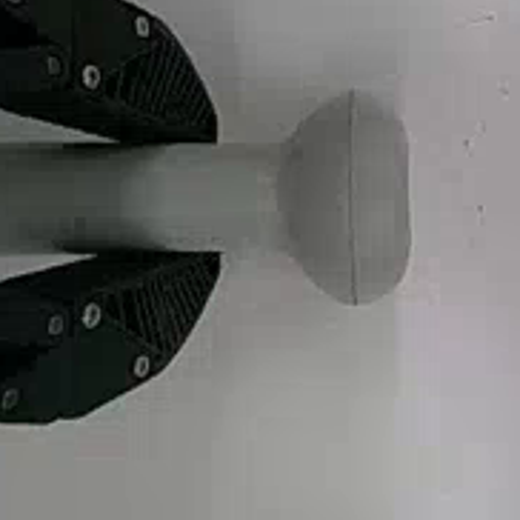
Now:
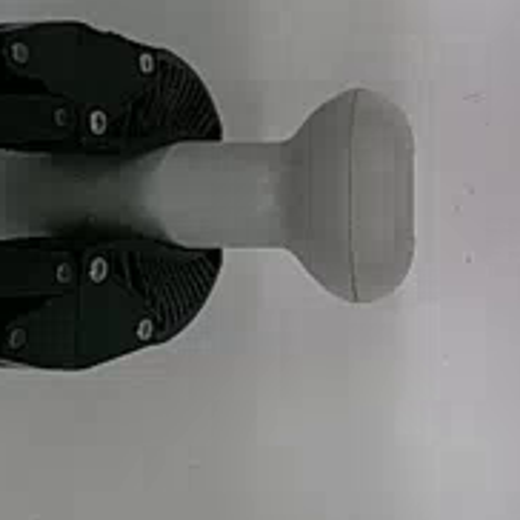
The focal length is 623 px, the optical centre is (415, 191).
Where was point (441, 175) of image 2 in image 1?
[446, 105]
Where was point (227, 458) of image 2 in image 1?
[173, 423]
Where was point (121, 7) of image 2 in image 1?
out of view
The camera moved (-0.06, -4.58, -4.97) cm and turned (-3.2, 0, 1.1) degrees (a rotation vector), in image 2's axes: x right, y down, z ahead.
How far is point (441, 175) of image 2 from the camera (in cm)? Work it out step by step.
Same point in image 1: (446, 105)
Lens distortion: small
Without the rotation = (446, 105) rotated by (3.2, 0, -1.1) degrees = (444, 69)
Shift in y = 69 − 175 = -106 px
Pixels from centre = 69 − 191 = -122 px
Depth = (focal length × move down − pixels from centre × move ahead) ÷ shift = (623 × (-4.58) − (-122) × (-4.97)) ÷ (-106) = (-2853.34 − 606.34) ÷ (-106) = -3459.68 ÷ (-106) = 32.6 cm
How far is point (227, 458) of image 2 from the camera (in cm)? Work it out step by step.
Same point in image 1: (173, 423)
Lens distortion: small
Without the rotation = (173, 423) rotated by (3.2, 0, -1.1) degrees = (182, 389)
Shift in y = 389 − 458 = -69 px
Pixels from centre = 389 − 191 = 198 px
Depth = (focal length × move down − pixels from centre × move ahead) ÷ shift = (623 × (-4.58) − 198 × (-4.97)) ÷ (-69) = (-2853.34 − (-984.06)) ÷ (-69) = -1869.28 ÷ (-69) = 27.1 cm
